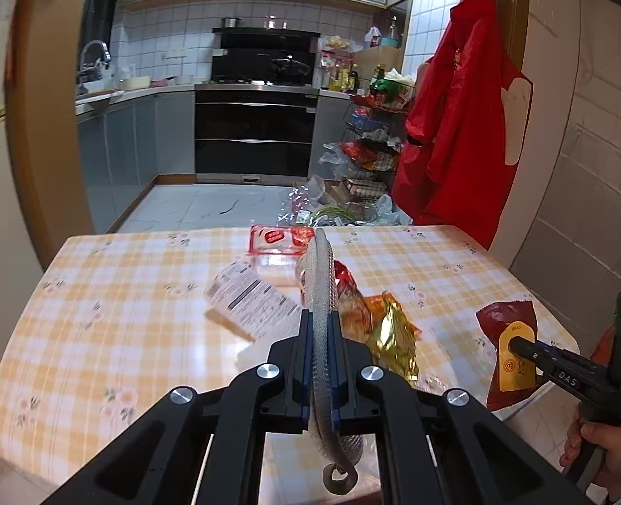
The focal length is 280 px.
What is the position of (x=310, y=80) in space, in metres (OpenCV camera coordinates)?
(-0.012, -1.416, 2.009)

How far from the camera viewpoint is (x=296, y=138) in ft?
6.549

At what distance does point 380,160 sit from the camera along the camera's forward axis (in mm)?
1526

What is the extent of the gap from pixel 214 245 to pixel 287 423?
1.925 feet

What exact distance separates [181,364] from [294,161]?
77.07 inches

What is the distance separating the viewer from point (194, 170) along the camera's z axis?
79.63 inches

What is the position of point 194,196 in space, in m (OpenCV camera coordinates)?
(-0.840, -0.398, 1.885)

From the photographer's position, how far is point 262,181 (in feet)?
7.123

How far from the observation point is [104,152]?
1108 mm

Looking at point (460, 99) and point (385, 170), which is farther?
point (385, 170)

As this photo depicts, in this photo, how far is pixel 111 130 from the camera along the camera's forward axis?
3.696ft

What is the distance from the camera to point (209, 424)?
0.222 feet

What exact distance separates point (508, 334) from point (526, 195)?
0.891 m

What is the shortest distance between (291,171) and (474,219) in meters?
1.619

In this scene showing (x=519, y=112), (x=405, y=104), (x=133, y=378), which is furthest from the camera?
(x=405, y=104)

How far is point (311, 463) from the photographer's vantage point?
0.886 feet

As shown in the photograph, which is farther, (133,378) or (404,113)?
(404,113)

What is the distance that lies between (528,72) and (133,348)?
47.73 inches

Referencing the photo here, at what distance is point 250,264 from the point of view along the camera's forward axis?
57.3 cm

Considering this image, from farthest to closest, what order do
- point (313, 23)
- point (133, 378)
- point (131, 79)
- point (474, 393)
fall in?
point (313, 23) > point (131, 79) > point (474, 393) > point (133, 378)

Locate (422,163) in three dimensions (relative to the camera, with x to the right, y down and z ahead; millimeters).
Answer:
(393, -311, 895)

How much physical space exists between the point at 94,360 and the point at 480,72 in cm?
110.5

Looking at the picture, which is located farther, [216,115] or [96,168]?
[216,115]
